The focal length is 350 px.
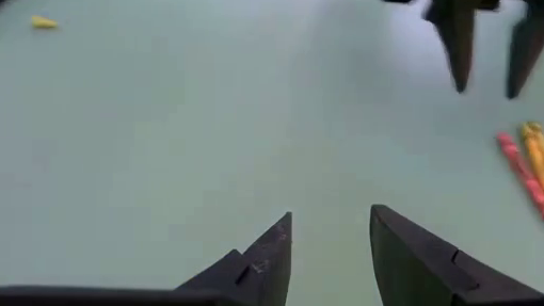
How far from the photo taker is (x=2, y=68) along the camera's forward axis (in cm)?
30.3

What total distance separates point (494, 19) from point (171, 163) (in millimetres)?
415

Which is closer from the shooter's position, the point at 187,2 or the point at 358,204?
the point at 358,204

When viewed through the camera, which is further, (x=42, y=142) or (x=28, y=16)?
(x=28, y=16)

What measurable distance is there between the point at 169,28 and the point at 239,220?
8.69 inches

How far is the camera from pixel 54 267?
8.18 inches

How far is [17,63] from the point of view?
1.009 ft

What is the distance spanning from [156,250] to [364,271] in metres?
0.133

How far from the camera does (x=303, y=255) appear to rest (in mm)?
221

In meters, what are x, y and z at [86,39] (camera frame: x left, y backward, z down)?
(0.172, -0.332, -0.105)

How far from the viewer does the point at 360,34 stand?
37.0 cm

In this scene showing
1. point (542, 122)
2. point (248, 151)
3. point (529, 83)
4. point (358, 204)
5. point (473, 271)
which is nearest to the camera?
point (473, 271)

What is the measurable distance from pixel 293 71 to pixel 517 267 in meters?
0.238

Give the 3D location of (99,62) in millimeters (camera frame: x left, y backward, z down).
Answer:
(153, -316, -80)

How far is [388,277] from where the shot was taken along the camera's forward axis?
0.083m

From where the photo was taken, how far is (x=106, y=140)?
266 mm

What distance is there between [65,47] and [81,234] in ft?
0.629

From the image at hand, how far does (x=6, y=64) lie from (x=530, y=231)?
0.443 m

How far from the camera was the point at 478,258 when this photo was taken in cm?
22.8

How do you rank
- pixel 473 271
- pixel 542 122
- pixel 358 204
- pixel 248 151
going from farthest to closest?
pixel 542 122
pixel 248 151
pixel 358 204
pixel 473 271

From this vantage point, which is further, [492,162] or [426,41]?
[426,41]

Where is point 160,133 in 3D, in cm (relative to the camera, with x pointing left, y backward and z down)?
(8.6, -27.3, -1.5)

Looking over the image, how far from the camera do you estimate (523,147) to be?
0.292m
